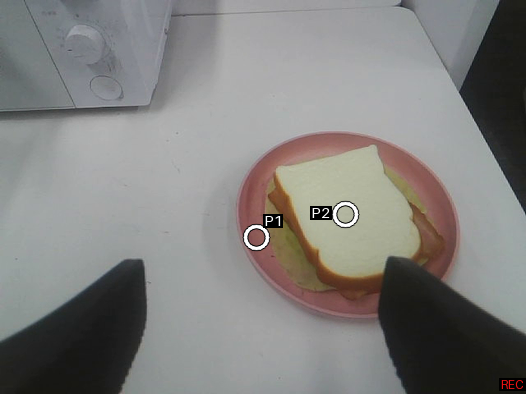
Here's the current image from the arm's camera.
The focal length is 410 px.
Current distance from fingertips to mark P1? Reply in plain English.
The Euclidean distance from the gripper fingertips to mark P1 is 28.0 cm.
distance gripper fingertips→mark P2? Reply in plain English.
Mark P2 lies roughly 25.5 cm from the fingertips.
